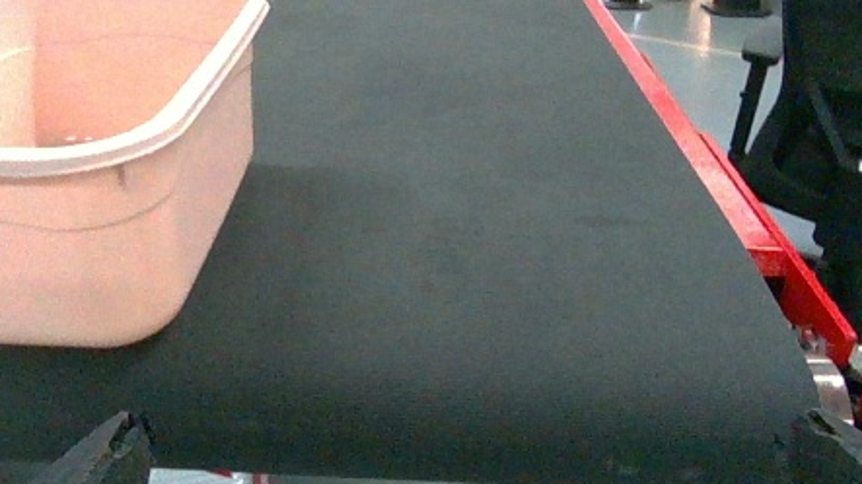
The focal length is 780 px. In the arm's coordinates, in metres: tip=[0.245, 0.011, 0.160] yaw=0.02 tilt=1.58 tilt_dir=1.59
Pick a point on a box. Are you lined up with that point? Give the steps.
Box: at (20, 168)
Going straight down, the gripper lands: below the picture
Gap right in the picture ≈ -0.190 m
Gap up in the picture ≈ 0.263 m
Picture right, in the arm's axes = (cos(yaw), sin(yaw)) = (cos(0.02), sin(0.02)) = (1.000, 0.020)
Picture up, in the arm's axes = (-sin(yaw), cos(yaw)) = (-0.020, 1.000)
Move = gap right * picture right + gap up * picture up = -0.190 * (1.000, 0.020) + 0.263 * (-0.020, 1.000) = (-0.195, 0.259) m
New position = tip + move = (0.245, 0.011) + (-0.195, 0.259) = (0.050, 0.270) m
Distance to move = sqrt((-0.195)^2 + 0.259^2) = 0.324 m
Lined up (within 0.02 m)? 0.324 >= 0.02, so no
